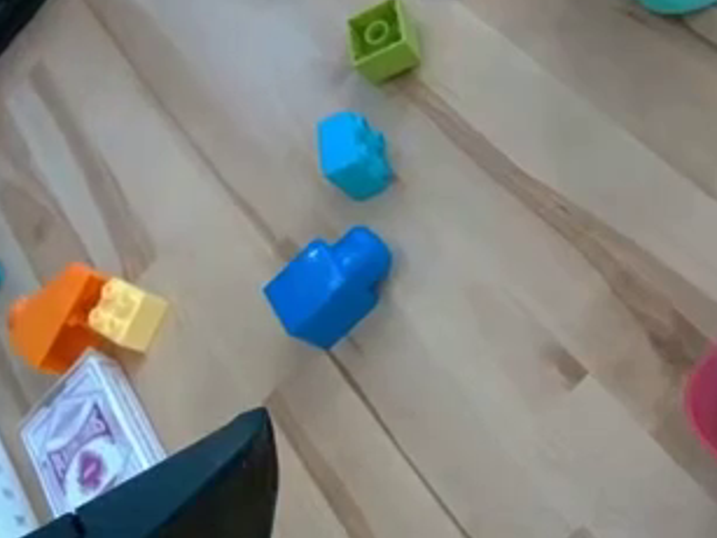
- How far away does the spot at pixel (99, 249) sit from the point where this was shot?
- 504 millimetres
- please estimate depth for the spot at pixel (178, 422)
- 422 millimetres
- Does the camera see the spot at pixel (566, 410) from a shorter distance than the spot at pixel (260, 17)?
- yep
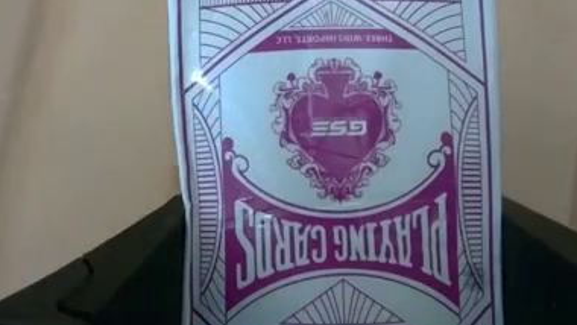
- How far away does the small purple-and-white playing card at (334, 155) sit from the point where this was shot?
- 89 millimetres
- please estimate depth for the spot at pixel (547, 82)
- 164 millimetres
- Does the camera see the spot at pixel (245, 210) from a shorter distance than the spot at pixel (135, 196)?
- yep
